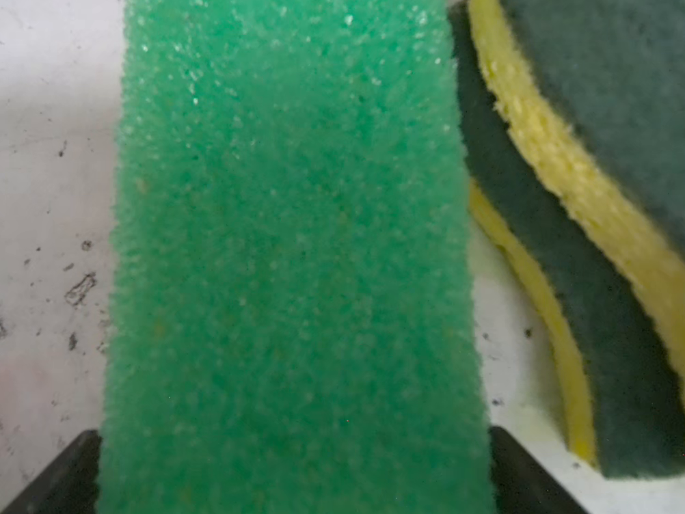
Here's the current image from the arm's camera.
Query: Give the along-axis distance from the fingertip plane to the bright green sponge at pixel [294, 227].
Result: In the gripper's forward direction, the gap from the tips to the bright green sponge at pixel [294, 227] measures 1.0 cm.
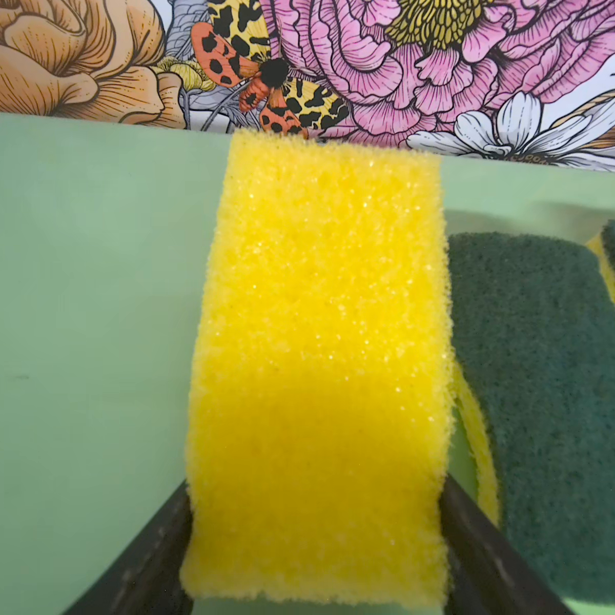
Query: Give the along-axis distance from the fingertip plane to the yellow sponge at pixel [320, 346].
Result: In the gripper's forward direction, the gap from the tips to the yellow sponge at pixel [320, 346] measures 1.3 cm.
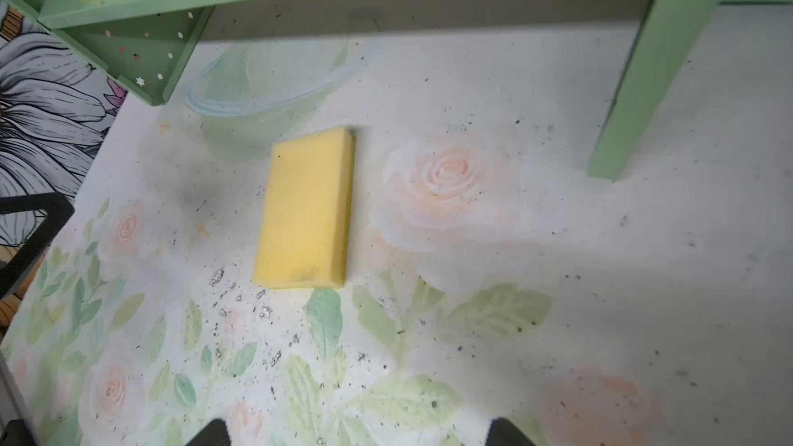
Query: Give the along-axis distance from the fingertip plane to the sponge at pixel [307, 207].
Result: In the gripper's forward direction, the gap from the tips to the sponge at pixel [307, 207] measures 15.9 cm.
